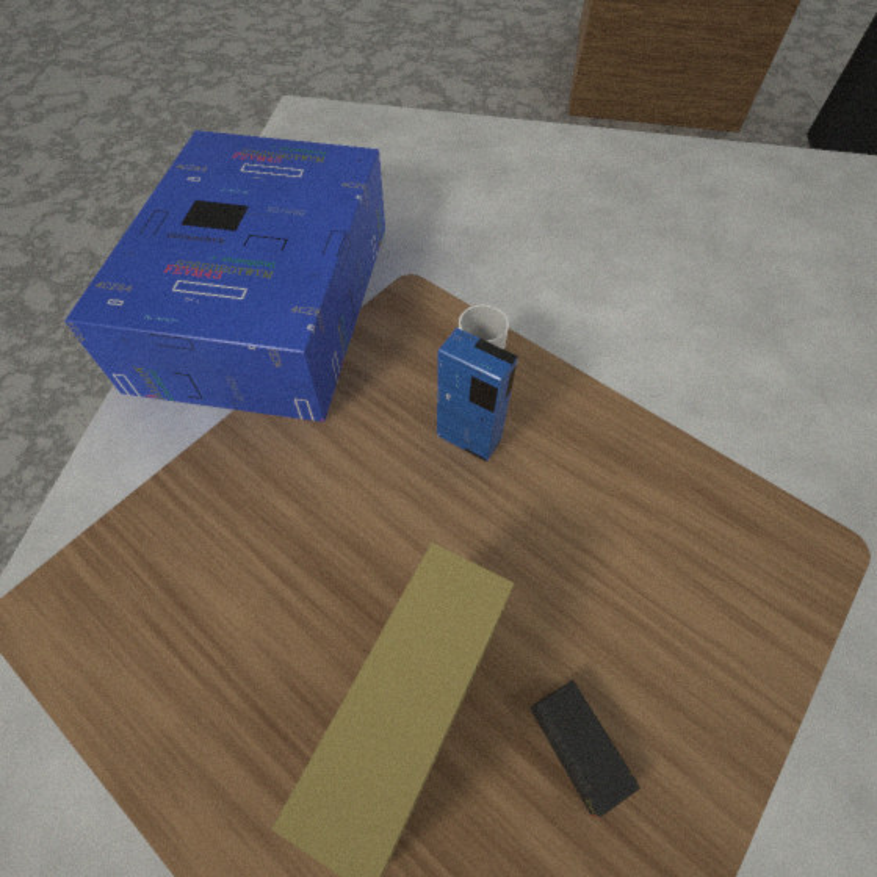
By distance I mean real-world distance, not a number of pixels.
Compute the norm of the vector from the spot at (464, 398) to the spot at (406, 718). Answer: 16.6 centimetres
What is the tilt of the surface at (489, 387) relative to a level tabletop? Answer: 90°
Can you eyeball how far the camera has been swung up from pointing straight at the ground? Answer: 32°
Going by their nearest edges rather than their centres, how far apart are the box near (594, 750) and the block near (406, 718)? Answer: 3.1 centimetres
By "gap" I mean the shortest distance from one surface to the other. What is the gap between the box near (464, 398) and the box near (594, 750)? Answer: 13.4 centimetres
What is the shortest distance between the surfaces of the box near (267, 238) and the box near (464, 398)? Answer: 7.4 centimetres
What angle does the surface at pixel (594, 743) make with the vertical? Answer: 90°
